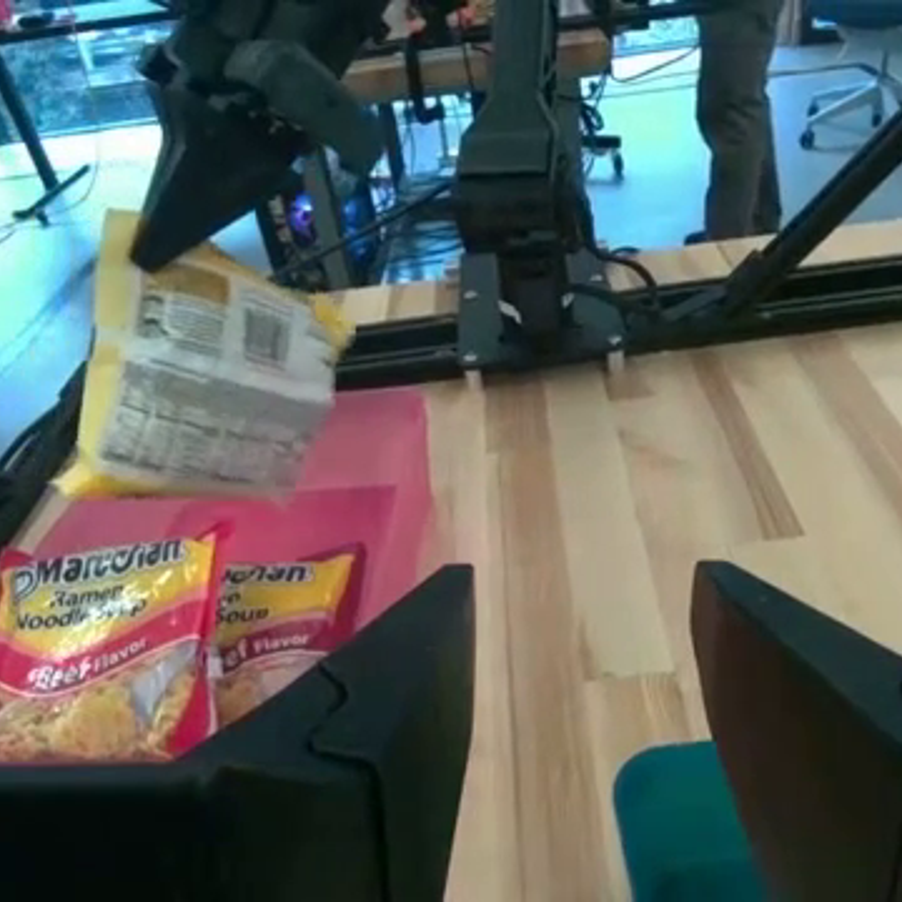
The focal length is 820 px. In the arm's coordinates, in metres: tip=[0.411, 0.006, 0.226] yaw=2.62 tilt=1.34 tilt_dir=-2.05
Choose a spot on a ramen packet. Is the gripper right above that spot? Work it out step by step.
Ramen packet: pixel (126, 637)
Where the gripper would land: below the image
Offset right in the image ≈ -0.197 m
Offset up in the image ≈ 0.156 m
Image right, in the arm's axes = (cos(yaw), sin(yaw)) = (cos(2.62), sin(2.62)) = (-0.867, 0.498)
Image up, in the arm's axes = (-sin(yaw), cos(yaw)) = (-0.498, -0.867)
Move = offset right × image right + offset up × image up = -0.197 × (-0.867, 0.498) + 0.156 × (-0.498, -0.867) = (0.093, -0.233) m
New position = tip + move = (0.411, 0.006) + (0.093, -0.233) = (0.504, -0.227) m
Length of the move = √(0.093² + (-0.233)²) = 0.251 m
Lined up (within 0.02 m)? 0.251 ≥ 0.02, so no
